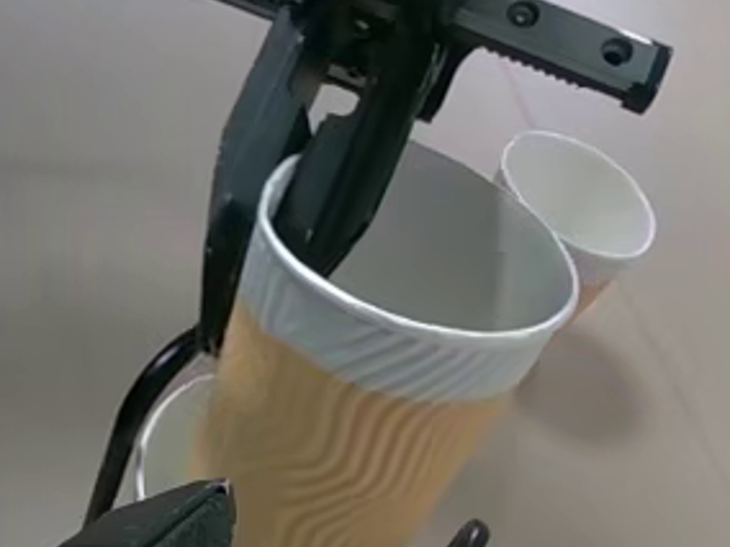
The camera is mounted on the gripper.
Looking at this photo, what's the depth of the paper cup at (368, 389) (cm)? Leave out the unit.
18.2
Range to the point at (294, 173) (cm)? Leave out the unit.
20.8
Of the point at (456, 47) and the point at (528, 430), which lies nearer to the camera?
point at (456, 47)
Is the point at (386, 532) or is the point at (260, 224) the farther one from the camera?
point at (386, 532)
Tell me if the point at (443, 3) is nearer to the camera than 10 cm. Return a boolean.
false
So how far away from us is the point at (607, 432) in this picture (cm)? Leave out the unit.
45.9
How far is the paper cup at (368, 389) away from the point at (294, 173) (cm)? Leave out the unit.
5.0
